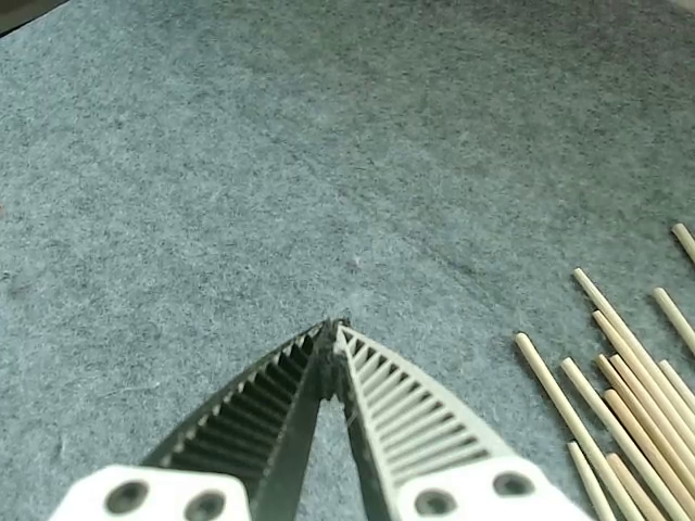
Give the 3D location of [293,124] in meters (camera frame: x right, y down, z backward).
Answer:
(-0.033, -0.084, -0.301)

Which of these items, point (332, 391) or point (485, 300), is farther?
point (485, 300)

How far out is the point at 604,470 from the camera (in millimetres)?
201

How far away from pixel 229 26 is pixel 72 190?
6.34 inches

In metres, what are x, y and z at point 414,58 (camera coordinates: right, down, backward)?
(0.045, -0.137, -0.333)

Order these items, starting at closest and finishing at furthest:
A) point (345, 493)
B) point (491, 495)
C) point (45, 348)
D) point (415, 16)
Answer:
point (491, 495)
point (345, 493)
point (45, 348)
point (415, 16)

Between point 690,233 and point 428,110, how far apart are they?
0.162 meters

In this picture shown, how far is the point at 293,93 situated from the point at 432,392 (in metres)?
0.256

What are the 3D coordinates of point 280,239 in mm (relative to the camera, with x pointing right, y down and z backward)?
(-35, -12, -259)

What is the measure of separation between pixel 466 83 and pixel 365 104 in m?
0.069

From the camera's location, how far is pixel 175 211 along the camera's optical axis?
267 millimetres

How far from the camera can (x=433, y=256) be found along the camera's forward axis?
10.05 inches

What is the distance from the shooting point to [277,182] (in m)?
0.278

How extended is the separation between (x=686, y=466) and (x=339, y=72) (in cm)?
28.3

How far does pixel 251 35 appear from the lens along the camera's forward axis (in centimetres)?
34.1

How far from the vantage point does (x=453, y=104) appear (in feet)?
1.022

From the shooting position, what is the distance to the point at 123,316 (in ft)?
0.776

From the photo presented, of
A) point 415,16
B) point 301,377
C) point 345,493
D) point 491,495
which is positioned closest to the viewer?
point 491,495

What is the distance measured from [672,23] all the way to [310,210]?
309mm

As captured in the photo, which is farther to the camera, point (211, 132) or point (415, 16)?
point (415, 16)

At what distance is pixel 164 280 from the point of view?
246mm

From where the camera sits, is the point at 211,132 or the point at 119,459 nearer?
the point at 119,459

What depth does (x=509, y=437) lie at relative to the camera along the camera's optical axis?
21.1 cm
